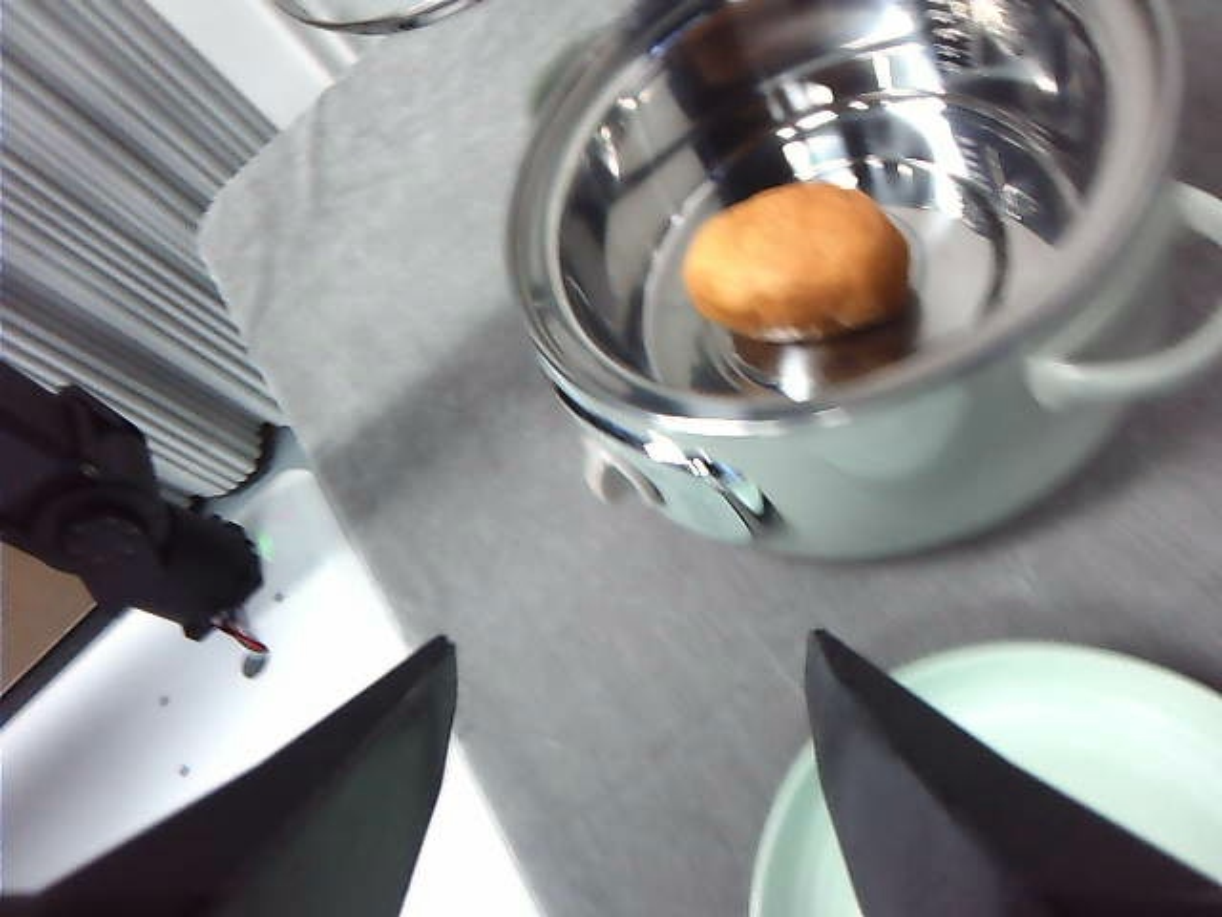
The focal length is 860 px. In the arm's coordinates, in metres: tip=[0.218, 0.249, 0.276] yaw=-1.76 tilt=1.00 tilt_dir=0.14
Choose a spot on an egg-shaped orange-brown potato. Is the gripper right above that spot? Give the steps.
Egg-shaped orange-brown potato: at (797, 258)
Going straight down, the gripper lands at: (934, 862)
Offset right in the picture ~ 0.002 m
Offset up in the picture ~ 0.201 m
Picture right, in the arm's axes = (cos(yaw), sin(yaw)) = (cos(-1.76), sin(-1.76)) = (-0.188, -0.982)
Picture up, in the arm's axes = (-sin(yaw), cos(yaw)) = (0.982, -0.188)
Move = offset right * picture right + offset up * picture up = 0.002 * (-0.188, -0.982) + 0.201 * (0.982, -0.188) = (0.197, -0.040) m
Target = tip + move = (0.218, 0.249) + (0.197, -0.040) = (0.415, 0.209) m
Distance to move = sqrt(0.197**2 + (-0.040)**2) = 0.201 m
Lined up (within 0.02 m)? 0.201 >= 0.02, so no
